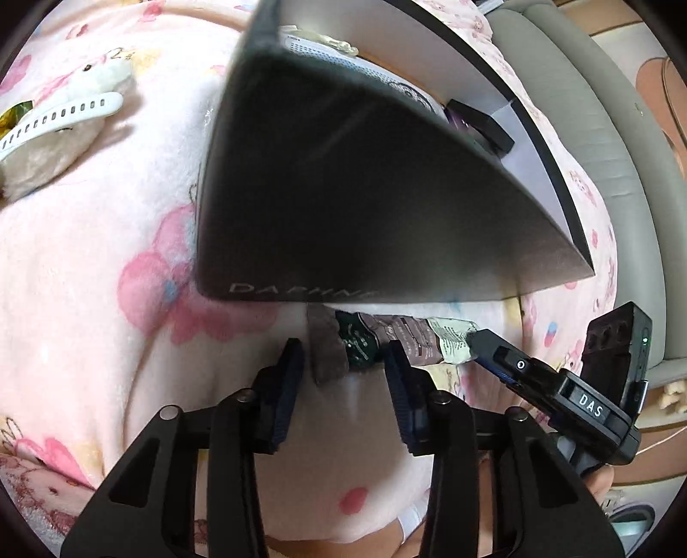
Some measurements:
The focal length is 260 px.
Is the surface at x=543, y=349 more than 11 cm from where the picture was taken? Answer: Yep
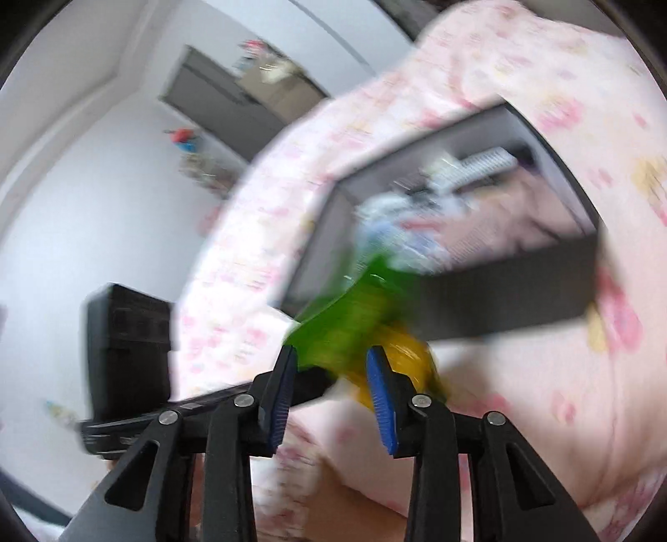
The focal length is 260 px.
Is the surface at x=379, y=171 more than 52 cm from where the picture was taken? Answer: Nope
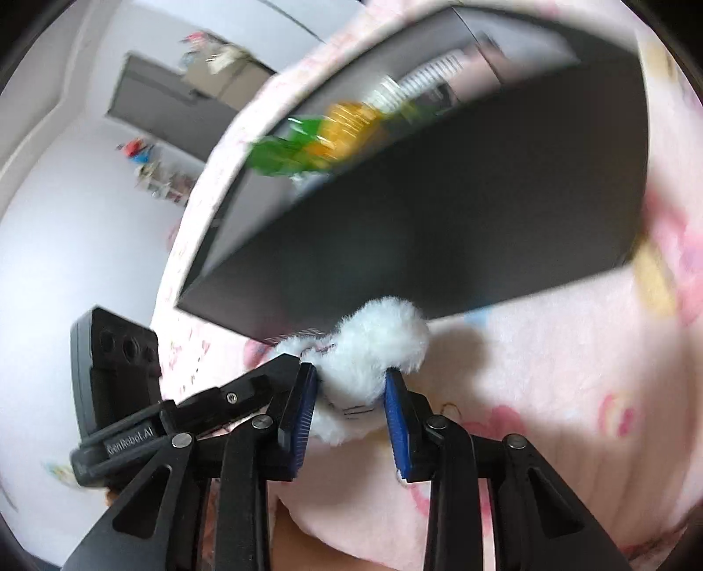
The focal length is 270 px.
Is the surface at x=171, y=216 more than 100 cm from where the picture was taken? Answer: Yep
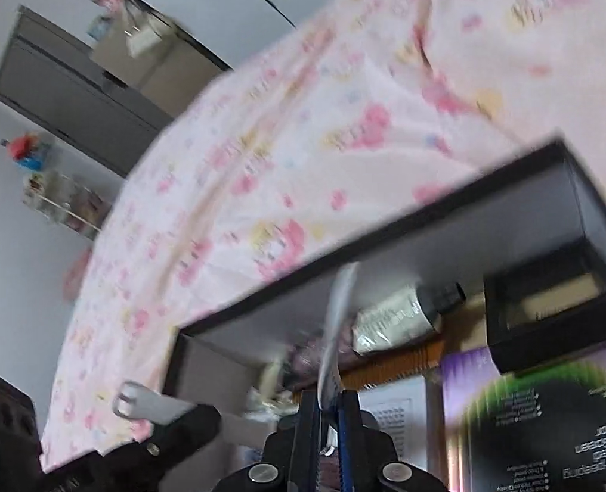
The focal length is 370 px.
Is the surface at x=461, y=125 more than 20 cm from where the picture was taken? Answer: Yep
